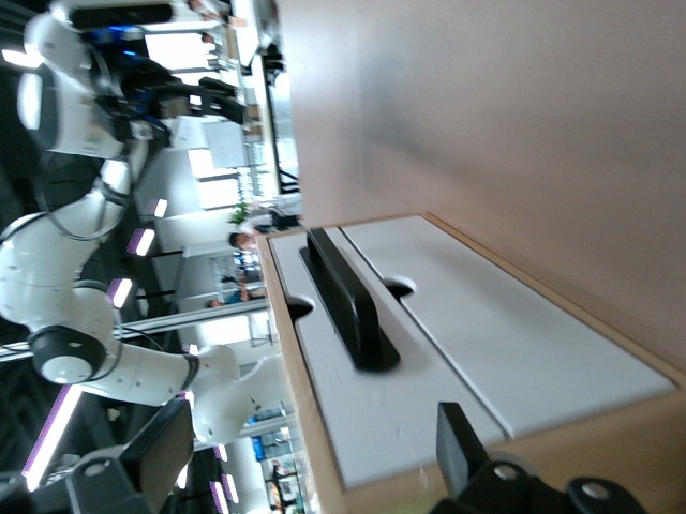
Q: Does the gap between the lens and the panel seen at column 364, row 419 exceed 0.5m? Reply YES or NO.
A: NO
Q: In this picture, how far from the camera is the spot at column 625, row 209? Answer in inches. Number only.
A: 9.4
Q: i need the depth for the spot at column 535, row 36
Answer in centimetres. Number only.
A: 28.7
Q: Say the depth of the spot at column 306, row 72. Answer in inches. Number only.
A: 40.7
